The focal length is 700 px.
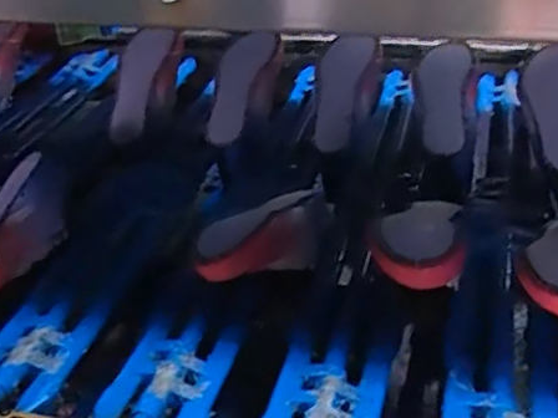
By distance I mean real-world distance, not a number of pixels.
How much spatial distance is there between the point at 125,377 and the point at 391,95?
607 millimetres

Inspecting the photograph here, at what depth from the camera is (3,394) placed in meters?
0.61

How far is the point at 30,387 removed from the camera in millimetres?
612

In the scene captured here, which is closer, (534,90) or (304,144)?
(534,90)

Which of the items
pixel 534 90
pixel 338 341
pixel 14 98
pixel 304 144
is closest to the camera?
pixel 338 341

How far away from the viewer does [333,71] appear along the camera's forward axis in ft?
2.93

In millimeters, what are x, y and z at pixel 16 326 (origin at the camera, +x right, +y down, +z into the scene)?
(-258, 116, 683)

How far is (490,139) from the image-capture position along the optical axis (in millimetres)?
960

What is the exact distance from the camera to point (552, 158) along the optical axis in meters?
0.80

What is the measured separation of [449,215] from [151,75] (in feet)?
1.57

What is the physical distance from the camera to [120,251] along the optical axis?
783 millimetres

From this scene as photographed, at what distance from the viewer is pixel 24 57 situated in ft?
3.90

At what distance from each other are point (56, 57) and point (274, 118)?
452 millimetres

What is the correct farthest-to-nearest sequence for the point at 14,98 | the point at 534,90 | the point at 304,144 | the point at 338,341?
the point at 14,98
the point at 304,144
the point at 534,90
the point at 338,341

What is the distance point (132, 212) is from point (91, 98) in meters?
0.38

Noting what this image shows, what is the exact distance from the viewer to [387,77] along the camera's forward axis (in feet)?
3.50

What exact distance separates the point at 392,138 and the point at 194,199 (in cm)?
28.0

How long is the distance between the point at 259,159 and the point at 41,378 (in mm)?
454

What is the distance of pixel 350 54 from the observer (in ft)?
2.94

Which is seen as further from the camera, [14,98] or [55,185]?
[14,98]

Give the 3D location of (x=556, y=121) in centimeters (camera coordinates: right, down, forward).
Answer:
(32.8, -10.4, 82.4)

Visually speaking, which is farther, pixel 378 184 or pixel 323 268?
pixel 378 184

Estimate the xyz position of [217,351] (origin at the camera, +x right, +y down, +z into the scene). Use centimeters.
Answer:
(-5.7, 13.1, 63.9)
